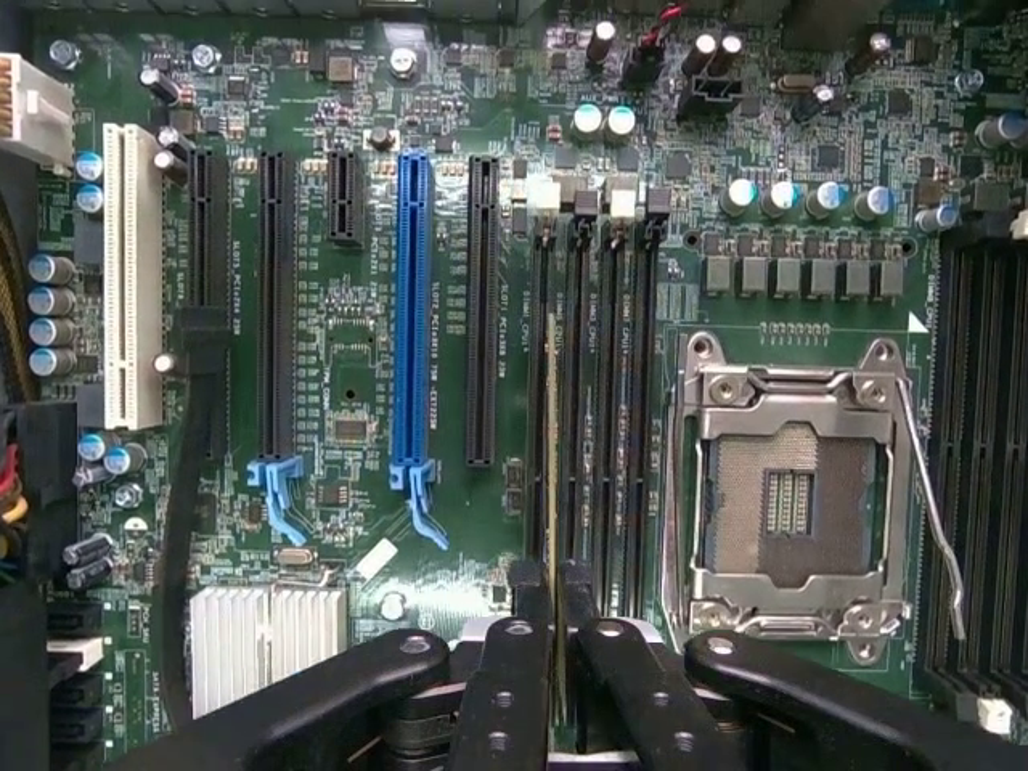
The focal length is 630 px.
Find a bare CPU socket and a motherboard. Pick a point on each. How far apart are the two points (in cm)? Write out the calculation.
Bare CPU socket: pixel (795, 498), depth ≈ 19.4 cm
Motherboard: pixel (371, 224), depth ≈ 19.1 cm
Difference in the image plane ≈ 15.5 cm
Depth difference = 19.4 − 19.1 = 0.3 cm
Total distance = √(difference in the image plane² + depth difference²) = √(15.5² + 0.3²) = 15.5 cm
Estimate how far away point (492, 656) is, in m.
0.100
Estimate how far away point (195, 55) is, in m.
0.186
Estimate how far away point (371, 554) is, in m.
0.196
